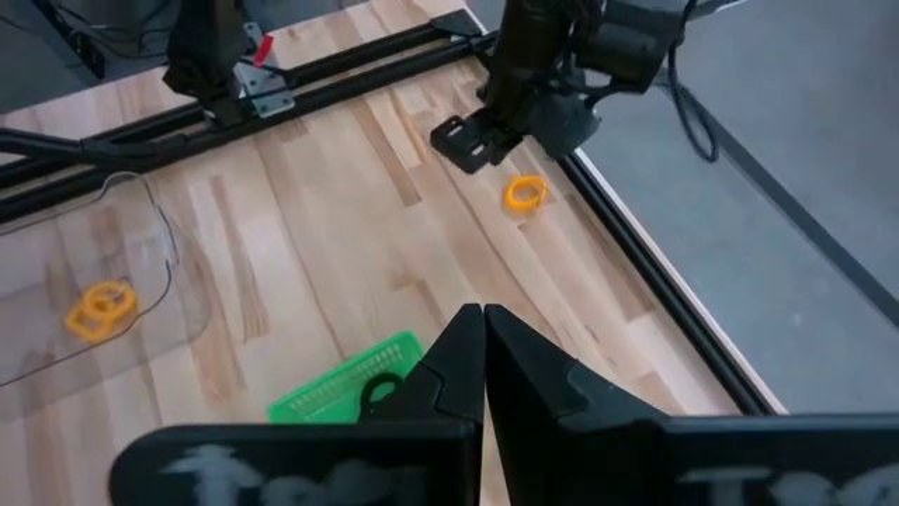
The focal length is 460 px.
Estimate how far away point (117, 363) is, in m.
0.481
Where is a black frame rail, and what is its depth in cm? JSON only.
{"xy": [129, 148], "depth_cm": 56.6}
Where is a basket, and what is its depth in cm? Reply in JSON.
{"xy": [323, 402], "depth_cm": 45.0}
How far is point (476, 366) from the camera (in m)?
0.073
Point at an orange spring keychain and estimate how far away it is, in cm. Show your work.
Location: (531, 182)
Endpoints: (504, 193), (547, 193)
Size in the image = 547 − 504 = 43 px
Actual size ≈ 5.3 cm
Distance from the camera = focal length × actual size ÷ size in the image = 460 × 5.3 ÷ 43 = 56.7 cm
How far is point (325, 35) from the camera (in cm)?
69.9
